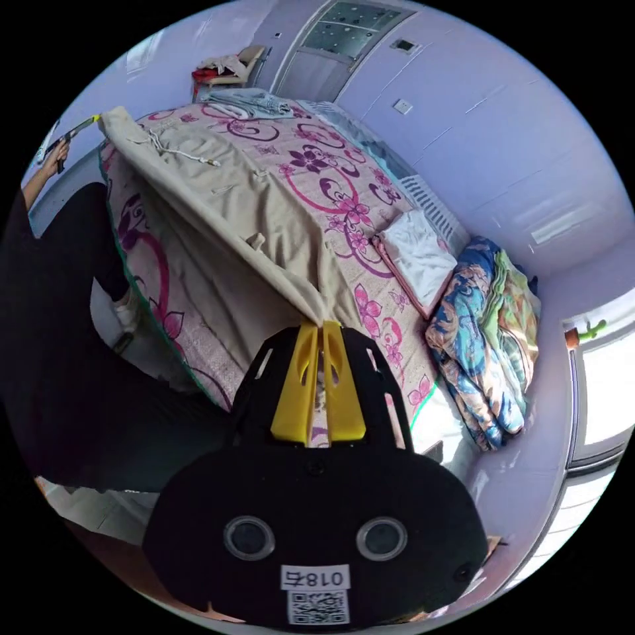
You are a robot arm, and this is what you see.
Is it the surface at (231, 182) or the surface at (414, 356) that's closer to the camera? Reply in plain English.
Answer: the surface at (231, 182)
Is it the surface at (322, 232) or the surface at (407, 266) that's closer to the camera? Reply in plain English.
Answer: the surface at (322, 232)
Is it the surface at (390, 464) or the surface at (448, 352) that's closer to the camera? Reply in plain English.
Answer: the surface at (390, 464)
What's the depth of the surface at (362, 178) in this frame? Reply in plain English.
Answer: The camera is 0.606 meters from the surface at (362, 178).
